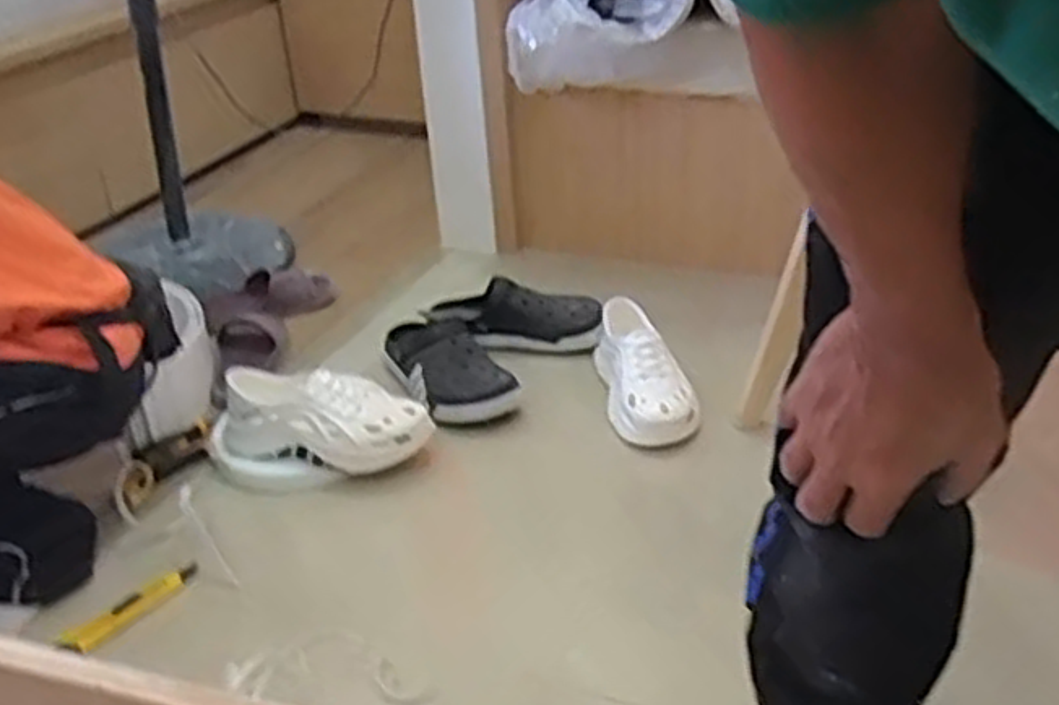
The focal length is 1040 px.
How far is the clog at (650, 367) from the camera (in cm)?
137.2
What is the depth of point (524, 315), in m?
1.470
